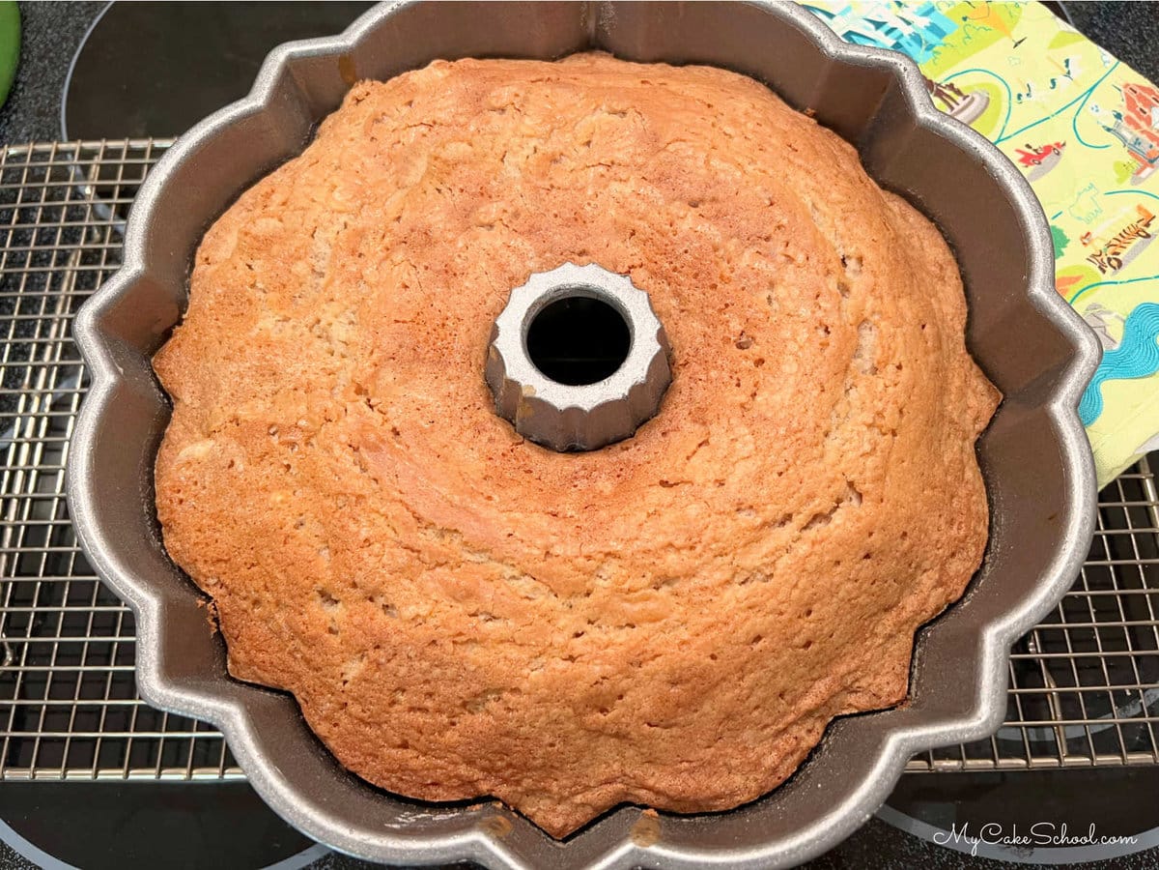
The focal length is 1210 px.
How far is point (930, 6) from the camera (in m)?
0.442
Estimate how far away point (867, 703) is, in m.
0.324
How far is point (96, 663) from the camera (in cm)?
39.3
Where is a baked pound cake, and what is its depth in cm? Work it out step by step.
Pixel: (612, 541)
Edge pixels: (178, 408), (977, 472)
Span in pixels = sqrt((977 - 178)^2 + (472 - 408)^2) = 802 px
Physical span: about 21.2 cm
Distance from the camera = focal length * physical span / span in pixels = 1210 * 21.2 / 802 = 32.0 cm
